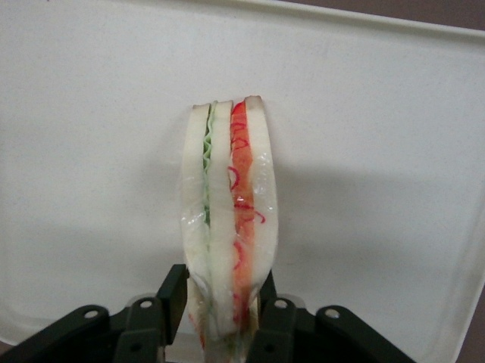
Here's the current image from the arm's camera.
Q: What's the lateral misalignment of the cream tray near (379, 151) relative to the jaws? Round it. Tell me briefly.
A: Something like 0.11 m right.
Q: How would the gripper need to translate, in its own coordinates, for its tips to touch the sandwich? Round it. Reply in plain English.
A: 0.00 m right, 0.04 m up and 0.01 m back to reach the sandwich.
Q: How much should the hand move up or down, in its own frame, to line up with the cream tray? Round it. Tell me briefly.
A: About 0.07 m up.
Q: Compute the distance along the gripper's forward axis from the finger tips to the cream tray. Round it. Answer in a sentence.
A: That'd be 0.05 m.
